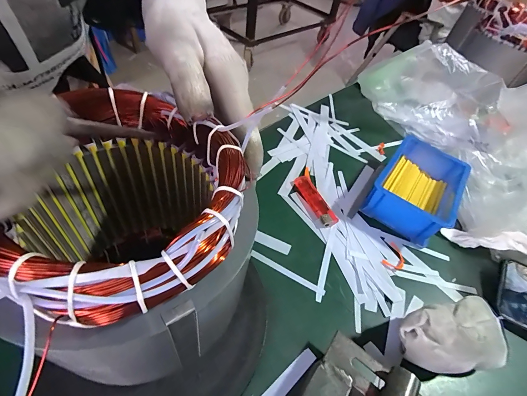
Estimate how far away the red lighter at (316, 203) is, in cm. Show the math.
Edge pixels: (297, 177), (331, 225)
Real span ≈ 7.9 cm
Apparent span = √((331 - 297)² + (225 - 177)²) = 59 px
Focal length ≈ 280 px
Depth = focal length × real span / apparent span = 280 × 7.9 / 59 = 37.5 cm
